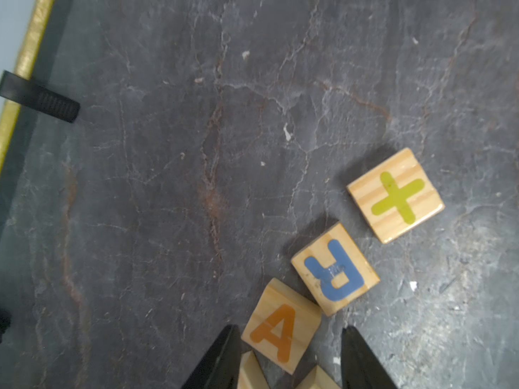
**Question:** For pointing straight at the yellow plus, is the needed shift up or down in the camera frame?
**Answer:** Up.

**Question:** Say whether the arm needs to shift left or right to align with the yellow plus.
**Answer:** Right.

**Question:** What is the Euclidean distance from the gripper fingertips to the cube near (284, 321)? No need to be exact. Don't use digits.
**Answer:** Two centimetres.

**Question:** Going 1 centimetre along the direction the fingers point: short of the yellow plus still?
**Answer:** Yes.

